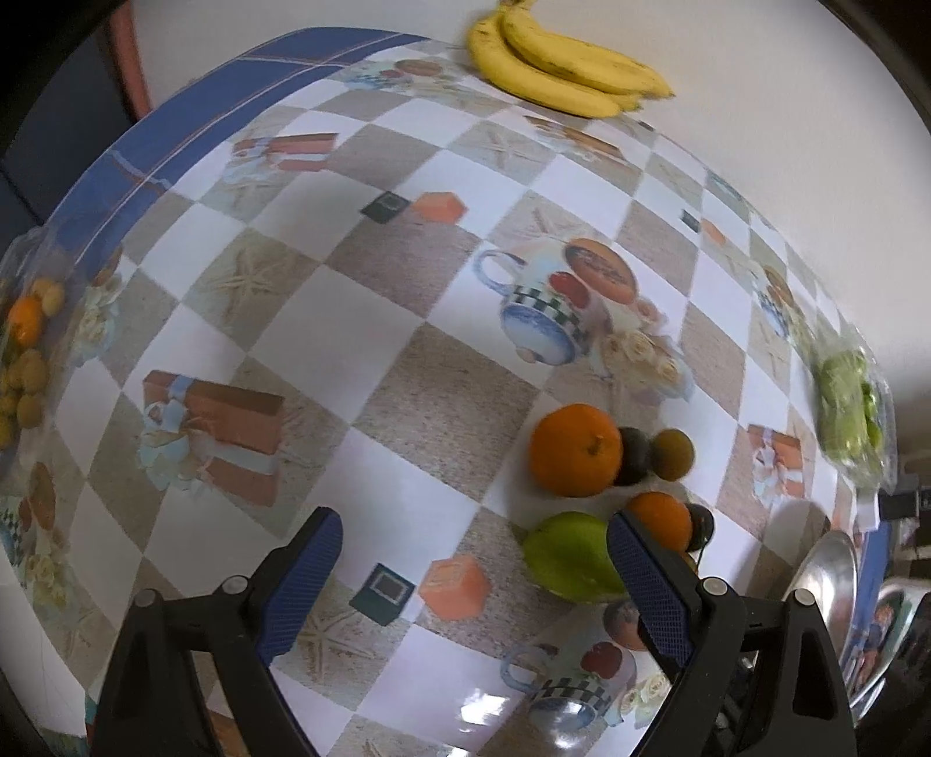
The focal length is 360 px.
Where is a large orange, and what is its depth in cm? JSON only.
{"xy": [576, 442], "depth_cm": 13.3}
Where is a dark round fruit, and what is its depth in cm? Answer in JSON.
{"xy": [635, 463], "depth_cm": 14.9}
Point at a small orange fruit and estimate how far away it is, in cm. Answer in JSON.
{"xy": [667, 519], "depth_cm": 13.5}
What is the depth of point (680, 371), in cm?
18.9
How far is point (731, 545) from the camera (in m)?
0.17
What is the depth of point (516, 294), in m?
0.18
